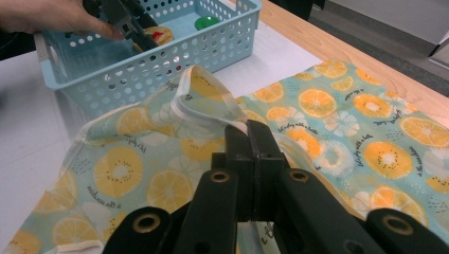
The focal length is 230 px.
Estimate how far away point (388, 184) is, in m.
0.238
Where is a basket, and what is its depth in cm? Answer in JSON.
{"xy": [92, 55], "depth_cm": 41.0}
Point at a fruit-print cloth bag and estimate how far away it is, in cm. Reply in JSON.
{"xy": [375, 144], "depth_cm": 26.6}
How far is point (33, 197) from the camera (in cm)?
25.9
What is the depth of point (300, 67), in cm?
36.6
